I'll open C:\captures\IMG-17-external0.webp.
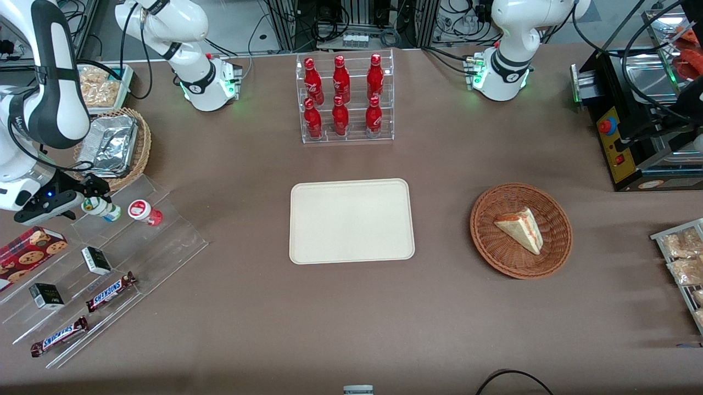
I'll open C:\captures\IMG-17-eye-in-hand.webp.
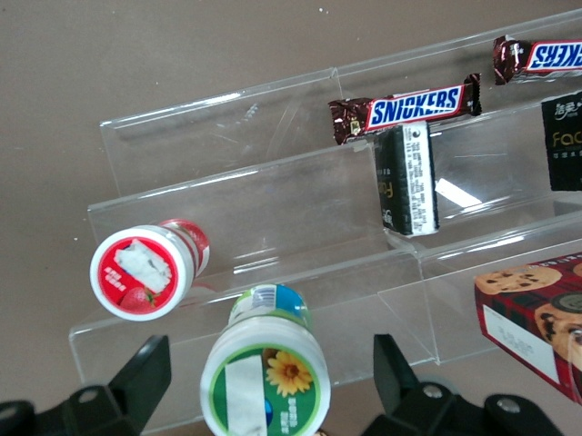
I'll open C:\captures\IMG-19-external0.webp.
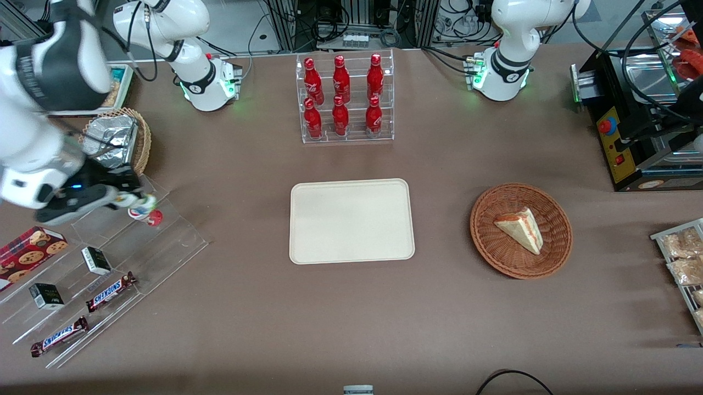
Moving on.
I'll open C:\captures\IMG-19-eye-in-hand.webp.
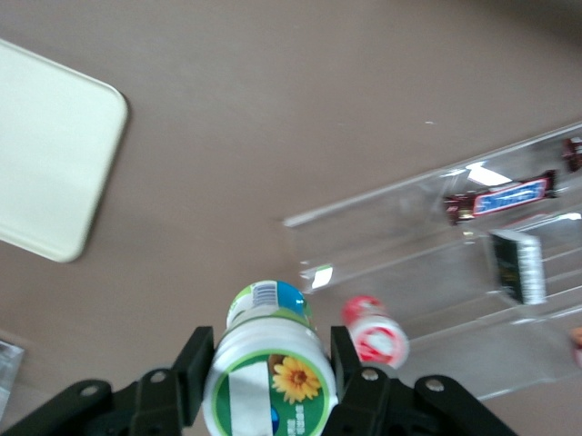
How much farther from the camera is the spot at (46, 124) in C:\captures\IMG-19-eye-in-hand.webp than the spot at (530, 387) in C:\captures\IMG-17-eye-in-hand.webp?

9.5 centimetres

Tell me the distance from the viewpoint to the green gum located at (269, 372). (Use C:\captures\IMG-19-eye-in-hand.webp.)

13.5 centimetres

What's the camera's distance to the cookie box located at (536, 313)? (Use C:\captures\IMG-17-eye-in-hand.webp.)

17.1 centimetres

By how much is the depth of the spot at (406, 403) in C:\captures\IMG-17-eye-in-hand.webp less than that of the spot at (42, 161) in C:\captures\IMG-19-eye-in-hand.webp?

40.9 centimetres

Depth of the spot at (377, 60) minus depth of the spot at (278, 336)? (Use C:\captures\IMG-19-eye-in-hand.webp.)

34.1 centimetres

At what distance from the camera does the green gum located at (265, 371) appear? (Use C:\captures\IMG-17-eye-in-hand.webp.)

14.2 centimetres

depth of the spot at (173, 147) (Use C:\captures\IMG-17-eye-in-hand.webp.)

36.2 centimetres

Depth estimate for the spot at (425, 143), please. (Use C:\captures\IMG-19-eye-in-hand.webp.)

49.1 centimetres

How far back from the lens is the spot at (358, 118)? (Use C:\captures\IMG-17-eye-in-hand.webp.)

32.7 centimetres

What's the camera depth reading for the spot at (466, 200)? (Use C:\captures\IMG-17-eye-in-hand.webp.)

37.1 centimetres

